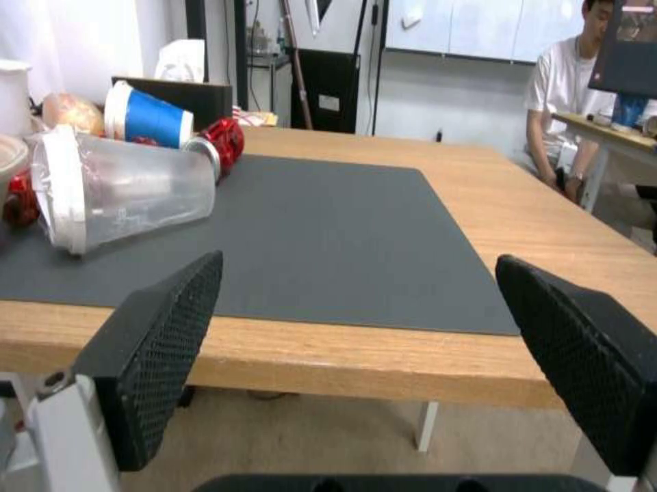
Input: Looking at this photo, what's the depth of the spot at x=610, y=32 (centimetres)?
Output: 105 centimetres.
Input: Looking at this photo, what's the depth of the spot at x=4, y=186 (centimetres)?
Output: 27 centimetres.
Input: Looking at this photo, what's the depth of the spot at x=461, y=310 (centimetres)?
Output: 26 centimetres.
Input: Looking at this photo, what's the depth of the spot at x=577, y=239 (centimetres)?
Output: 39 centimetres.
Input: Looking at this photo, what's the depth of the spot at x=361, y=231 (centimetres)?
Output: 37 centimetres.
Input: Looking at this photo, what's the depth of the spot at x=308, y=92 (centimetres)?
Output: 261 centimetres.
